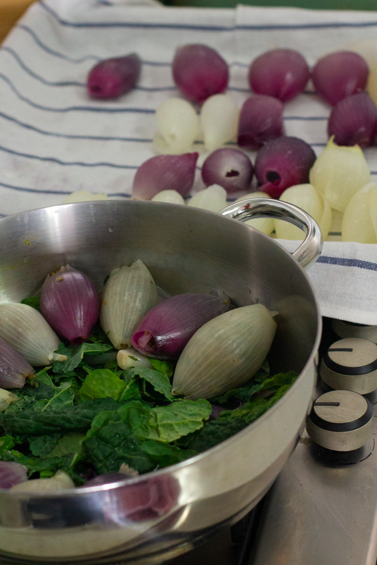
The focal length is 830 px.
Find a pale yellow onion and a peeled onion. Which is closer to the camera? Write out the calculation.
Pale yellow onion: pixel (224, 352), depth ≈ 44.4 cm
Peeled onion: pixel (279, 74), depth ≈ 76.6 cm
Comparison: 44.4 < 76.6
Closer: pale yellow onion
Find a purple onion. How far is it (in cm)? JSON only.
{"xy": [175, 323], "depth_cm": 46.4}
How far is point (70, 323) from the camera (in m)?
0.482
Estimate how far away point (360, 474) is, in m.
0.450
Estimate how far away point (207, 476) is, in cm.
34.9
